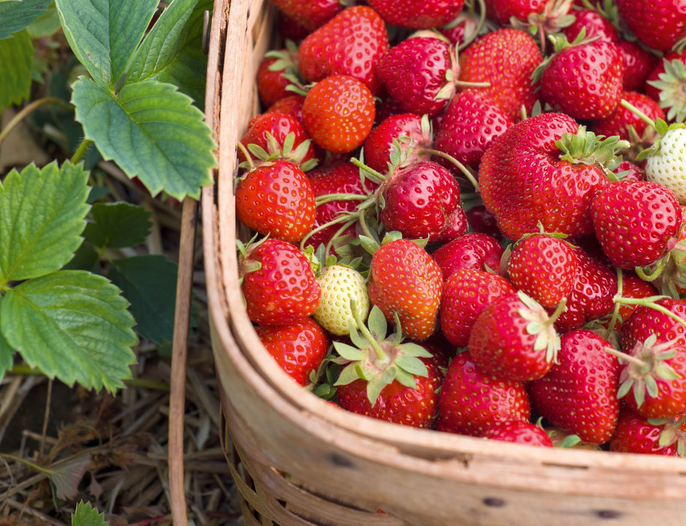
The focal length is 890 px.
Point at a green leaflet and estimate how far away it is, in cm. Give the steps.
Location: (149, 134)
Opposite edges: (73, 85), (211, 178)
Size in pixels = sqrt((211 - 73)^2 + (178 - 85)^2) = 166 px
Actual size ≈ 5.7 cm
Distance = focal length * actual size / size in pixels = 890 * 5.7 / 166 = 30.6 cm
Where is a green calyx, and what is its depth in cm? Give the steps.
Location: (379, 355)
Opposite edges: (335, 341), (427, 376)
Size in pixels = sqrt((427 - 335)^2 + (376 - 341)^2) = 98 px
Actual size ≈ 3.4 cm
Distance = focal length * actual size / size in pixels = 890 * 3.4 / 98 = 30.9 cm
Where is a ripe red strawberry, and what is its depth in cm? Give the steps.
Location: (539, 179)
Opposite edges: (516, 124), (562, 232)
Size in pixels = sqrt((562 - 516)^2 + (232 - 124)^2) = 117 px
Actual size ≈ 4.4 cm
Distance = focal length * actual size / size in pixels = 890 * 4.4 / 117 = 33.5 cm
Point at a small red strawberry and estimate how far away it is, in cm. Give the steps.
Location: (579, 388)
Opposite edges: (579, 330), (581, 439)
Size in pixels = sqrt((581 - 579)^2 + (439 - 330)^2) = 109 px
Actual size ≈ 3.7 cm
Distance = focal length * actual size / size in pixels = 890 * 3.7 / 109 = 30.2 cm
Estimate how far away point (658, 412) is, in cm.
29.1
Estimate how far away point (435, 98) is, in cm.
36.8
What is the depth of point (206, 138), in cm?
29.6
